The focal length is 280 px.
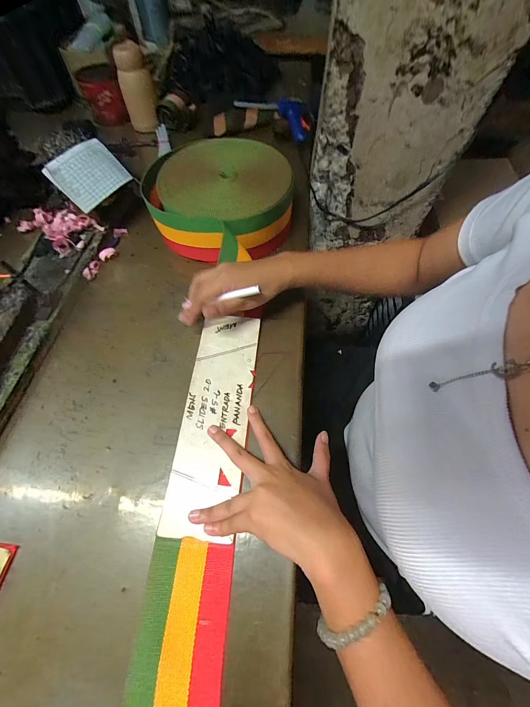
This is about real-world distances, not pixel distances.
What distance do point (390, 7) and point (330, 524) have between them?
501mm

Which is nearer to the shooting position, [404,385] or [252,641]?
[404,385]

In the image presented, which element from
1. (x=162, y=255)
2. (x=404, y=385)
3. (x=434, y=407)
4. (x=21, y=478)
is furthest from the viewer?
(x=162, y=255)

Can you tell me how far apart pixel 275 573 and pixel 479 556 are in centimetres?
18.0

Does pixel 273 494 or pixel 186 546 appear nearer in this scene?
pixel 273 494

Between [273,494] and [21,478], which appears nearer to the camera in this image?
[273,494]

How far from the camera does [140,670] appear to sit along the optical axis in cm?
23.0

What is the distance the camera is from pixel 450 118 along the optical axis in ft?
1.198

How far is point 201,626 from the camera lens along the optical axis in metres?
0.244

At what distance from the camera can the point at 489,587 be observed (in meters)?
0.142

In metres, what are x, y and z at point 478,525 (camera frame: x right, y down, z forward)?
(0.113, 0.091, 0.148)

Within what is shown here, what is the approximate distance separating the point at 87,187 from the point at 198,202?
0.173 m

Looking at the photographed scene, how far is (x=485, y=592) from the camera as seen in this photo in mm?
144

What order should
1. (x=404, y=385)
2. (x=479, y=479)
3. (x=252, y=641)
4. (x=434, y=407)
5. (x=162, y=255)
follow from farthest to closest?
(x=162, y=255) → (x=252, y=641) → (x=404, y=385) → (x=434, y=407) → (x=479, y=479)

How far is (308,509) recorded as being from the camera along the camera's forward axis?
23.5 cm

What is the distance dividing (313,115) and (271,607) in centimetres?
83.4

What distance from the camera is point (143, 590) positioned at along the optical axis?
0.256m

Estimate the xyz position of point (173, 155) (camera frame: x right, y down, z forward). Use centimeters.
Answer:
(-14.9, -32.2, 45.6)

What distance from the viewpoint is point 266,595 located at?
25.3 centimetres

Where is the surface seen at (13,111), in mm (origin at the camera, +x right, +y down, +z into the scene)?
(-609, -584, 677)

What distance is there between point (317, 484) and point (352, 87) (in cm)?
47.0

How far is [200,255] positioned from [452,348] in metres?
0.374

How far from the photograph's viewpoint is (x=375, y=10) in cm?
29.4
